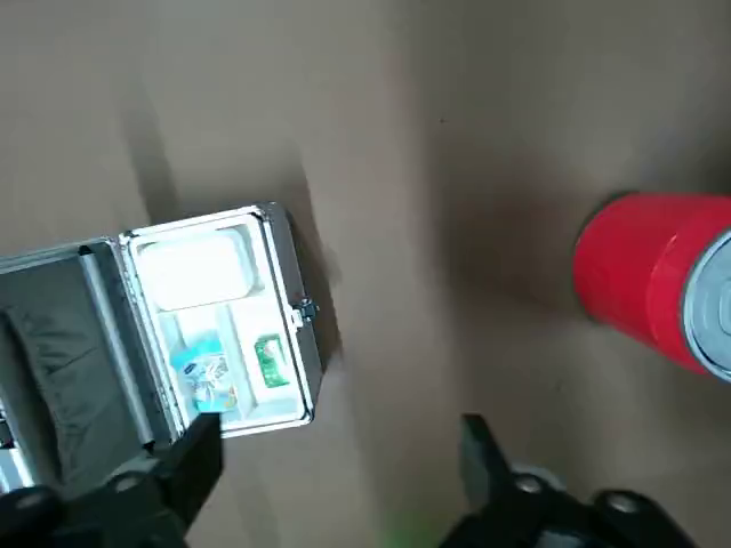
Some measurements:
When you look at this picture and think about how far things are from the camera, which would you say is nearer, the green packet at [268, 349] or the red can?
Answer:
The red can.
